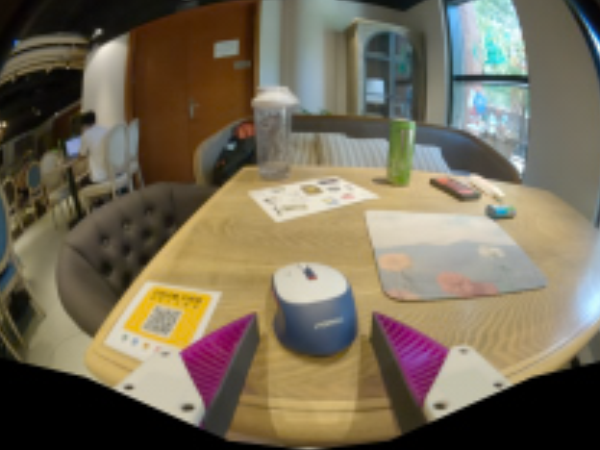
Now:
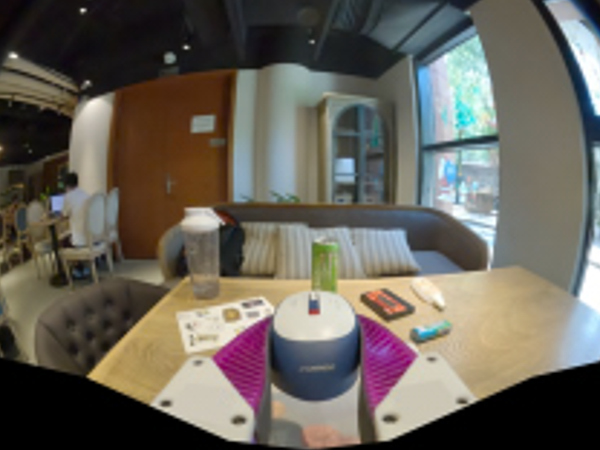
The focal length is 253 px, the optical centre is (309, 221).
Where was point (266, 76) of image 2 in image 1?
[292, 3]
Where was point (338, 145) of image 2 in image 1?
[369, 67]
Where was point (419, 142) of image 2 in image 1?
[450, 72]
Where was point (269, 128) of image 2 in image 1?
[297, 49]
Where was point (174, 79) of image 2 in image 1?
[193, 11]
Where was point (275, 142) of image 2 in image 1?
[303, 63]
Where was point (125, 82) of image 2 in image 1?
[140, 21]
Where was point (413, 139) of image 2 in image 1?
[443, 69]
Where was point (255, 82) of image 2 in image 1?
[280, 8]
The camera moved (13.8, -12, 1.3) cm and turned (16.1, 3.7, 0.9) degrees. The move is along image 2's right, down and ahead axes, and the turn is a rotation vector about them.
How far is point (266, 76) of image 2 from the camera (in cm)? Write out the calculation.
Same point in image 1: (292, 3)
Lens distortion: too large to triangulate
Estimated depth ~ 273.1 cm
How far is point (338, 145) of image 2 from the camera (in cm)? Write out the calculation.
Same point in image 1: (369, 67)
Lens distortion: too large to triangulate
Estimated depth ~ 274.9 cm
